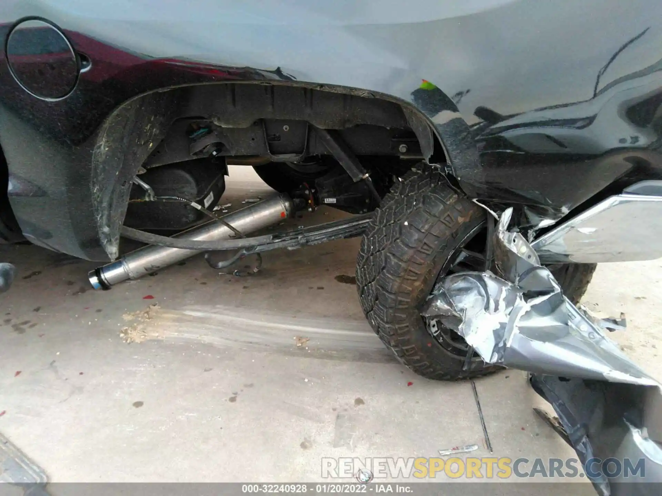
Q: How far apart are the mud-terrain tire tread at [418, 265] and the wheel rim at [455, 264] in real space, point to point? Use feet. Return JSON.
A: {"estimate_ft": 0.5}
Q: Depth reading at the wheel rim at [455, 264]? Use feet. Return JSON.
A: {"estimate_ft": 5.8}
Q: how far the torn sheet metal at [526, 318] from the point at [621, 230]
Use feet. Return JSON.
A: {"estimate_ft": 1.2}
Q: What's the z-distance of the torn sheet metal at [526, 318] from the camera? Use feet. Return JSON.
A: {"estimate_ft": 4.9}
